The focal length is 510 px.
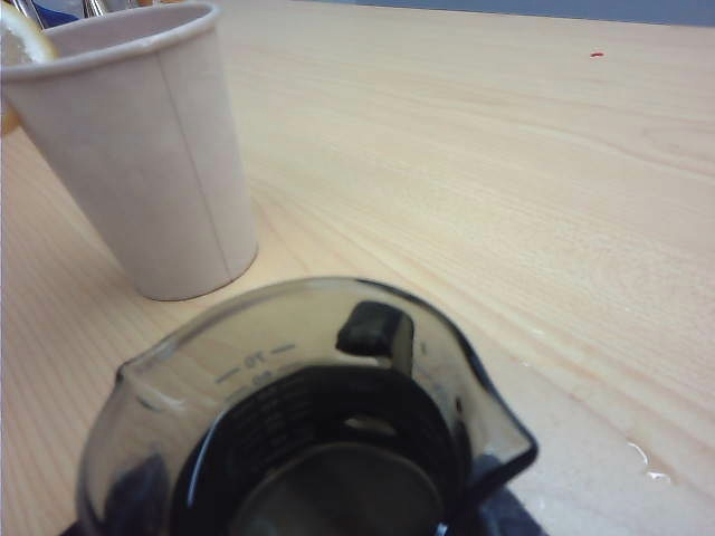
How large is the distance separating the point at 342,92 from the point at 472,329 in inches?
10.37

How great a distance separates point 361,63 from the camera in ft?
1.403

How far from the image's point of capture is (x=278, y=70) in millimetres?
445

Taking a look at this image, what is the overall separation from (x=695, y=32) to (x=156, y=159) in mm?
399

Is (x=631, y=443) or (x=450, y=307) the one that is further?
(x=450, y=307)

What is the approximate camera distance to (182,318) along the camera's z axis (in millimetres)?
189

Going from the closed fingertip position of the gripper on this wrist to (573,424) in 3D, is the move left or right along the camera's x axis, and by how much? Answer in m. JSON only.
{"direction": "right", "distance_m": 0.063}

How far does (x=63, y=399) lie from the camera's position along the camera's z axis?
16.5cm

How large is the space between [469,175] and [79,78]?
0.168 m

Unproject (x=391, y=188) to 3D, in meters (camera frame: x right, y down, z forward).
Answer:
(0.014, -0.038, 0.248)

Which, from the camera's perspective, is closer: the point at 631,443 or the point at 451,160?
the point at 631,443

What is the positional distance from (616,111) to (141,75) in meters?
0.247

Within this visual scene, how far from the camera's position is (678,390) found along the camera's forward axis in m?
0.137

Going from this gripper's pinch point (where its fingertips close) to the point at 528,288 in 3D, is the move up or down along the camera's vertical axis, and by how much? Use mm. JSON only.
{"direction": "up", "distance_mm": 29}

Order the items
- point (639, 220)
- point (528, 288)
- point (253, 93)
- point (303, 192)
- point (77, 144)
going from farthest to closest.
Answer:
point (253, 93) > point (303, 192) > point (639, 220) > point (528, 288) > point (77, 144)

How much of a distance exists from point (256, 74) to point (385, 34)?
13.7 cm

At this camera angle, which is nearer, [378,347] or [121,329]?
[378,347]

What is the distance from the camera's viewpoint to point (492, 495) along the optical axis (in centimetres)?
8.6

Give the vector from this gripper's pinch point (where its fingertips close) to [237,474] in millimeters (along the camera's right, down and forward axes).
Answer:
(-23, 16, 35)

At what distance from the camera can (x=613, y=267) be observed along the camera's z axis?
7.08 inches

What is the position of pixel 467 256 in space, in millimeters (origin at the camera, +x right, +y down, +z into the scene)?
(40, -4, 196)

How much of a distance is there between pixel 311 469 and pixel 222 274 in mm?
93

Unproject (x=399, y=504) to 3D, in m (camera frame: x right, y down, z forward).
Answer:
(0.008, 0.057, 0.122)

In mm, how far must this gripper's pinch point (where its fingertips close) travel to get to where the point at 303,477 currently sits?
39

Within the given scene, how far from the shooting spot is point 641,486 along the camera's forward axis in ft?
0.386

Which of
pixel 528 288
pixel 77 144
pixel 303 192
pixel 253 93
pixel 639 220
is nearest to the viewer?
pixel 77 144

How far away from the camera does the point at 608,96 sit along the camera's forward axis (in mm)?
300
